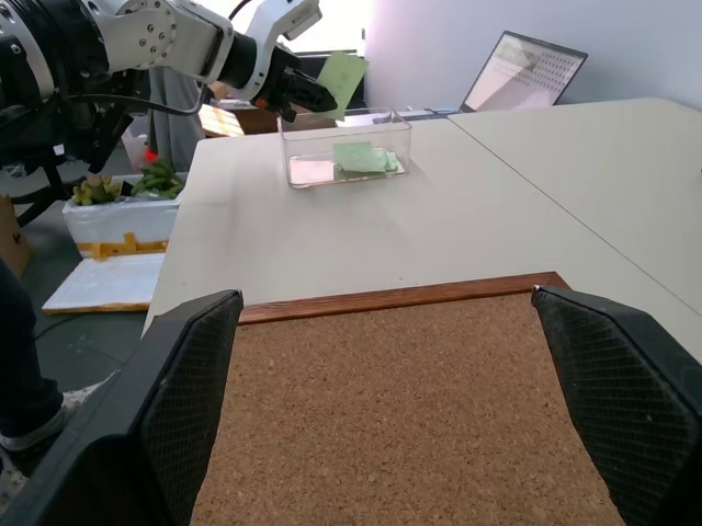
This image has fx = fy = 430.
the spot at pixel 496,387 camera distance: 0.26m
the spot at pixel 202,311 camera distance: 0.08m
the spot at pixel 550,406 camera distance: 0.24m
the spot at pixel 444,437 camera distance: 0.23m
the spot at pixel 499,279 camera distance: 0.35m
the spot at pixel 184,472 camera distance: 0.07m
